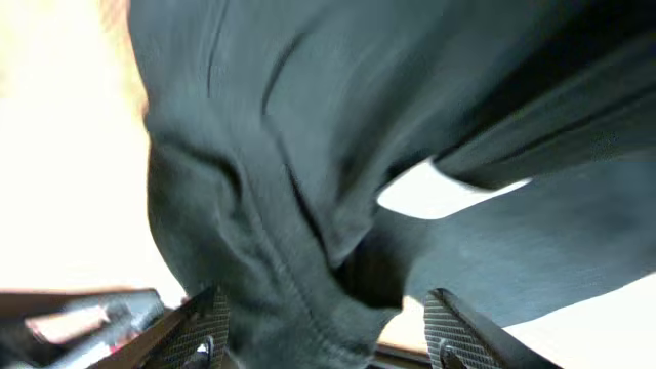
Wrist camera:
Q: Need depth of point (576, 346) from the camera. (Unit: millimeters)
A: 199 millimeters
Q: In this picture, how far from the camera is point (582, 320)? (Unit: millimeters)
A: 182 millimeters
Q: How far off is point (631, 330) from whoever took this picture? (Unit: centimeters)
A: 17.1 centimeters
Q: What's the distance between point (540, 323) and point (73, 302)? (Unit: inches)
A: 9.9 inches
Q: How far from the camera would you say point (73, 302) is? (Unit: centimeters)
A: 15.3 centimeters
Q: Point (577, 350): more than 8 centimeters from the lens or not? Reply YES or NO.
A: YES
